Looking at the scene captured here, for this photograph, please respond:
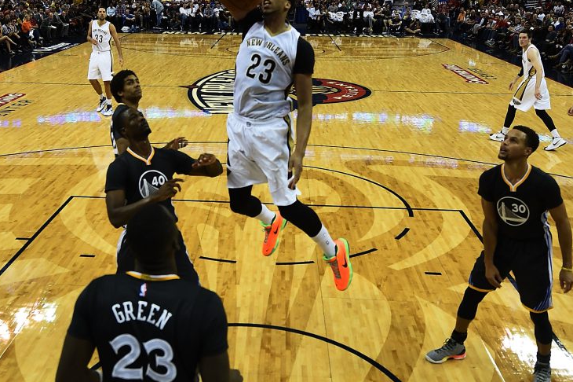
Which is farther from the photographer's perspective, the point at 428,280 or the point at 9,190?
the point at 9,190

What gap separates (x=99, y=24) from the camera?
1020 cm

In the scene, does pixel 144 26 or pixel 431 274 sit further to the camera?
pixel 144 26

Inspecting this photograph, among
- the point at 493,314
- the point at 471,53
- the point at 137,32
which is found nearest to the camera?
the point at 493,314

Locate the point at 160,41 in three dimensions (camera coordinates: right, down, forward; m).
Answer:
(-4.26, -5.06, 20.95)

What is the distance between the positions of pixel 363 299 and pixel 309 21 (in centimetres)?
2162

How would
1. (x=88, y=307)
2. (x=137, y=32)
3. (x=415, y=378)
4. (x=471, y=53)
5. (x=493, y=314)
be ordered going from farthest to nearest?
1. (x=137, y=32)
2. (x=471, y=53)
3. (x=493, y=314)
4. (x=415, y=378)
5. (x=88, y=307)

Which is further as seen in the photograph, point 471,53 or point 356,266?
point 471,53

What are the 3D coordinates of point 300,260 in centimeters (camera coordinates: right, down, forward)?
(12, 61, 544)

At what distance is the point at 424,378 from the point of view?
3.89 m

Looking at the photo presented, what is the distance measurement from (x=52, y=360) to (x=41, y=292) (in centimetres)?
96

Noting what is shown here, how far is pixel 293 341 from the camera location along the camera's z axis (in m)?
4.21

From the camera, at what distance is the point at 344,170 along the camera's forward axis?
786 cm

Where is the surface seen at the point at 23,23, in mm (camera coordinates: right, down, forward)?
(-8044, -5119, 18871)

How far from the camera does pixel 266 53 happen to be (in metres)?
3.63

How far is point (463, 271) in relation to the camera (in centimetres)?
530

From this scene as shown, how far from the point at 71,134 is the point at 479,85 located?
30.0ft

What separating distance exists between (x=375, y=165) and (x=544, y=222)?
4.55 metres

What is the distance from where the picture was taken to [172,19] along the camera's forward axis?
25.1 m

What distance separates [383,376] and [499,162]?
5248mm

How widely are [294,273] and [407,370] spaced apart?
1.48 meters

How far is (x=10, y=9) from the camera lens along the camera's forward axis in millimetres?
20784

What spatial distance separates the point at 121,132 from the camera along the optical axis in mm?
3587
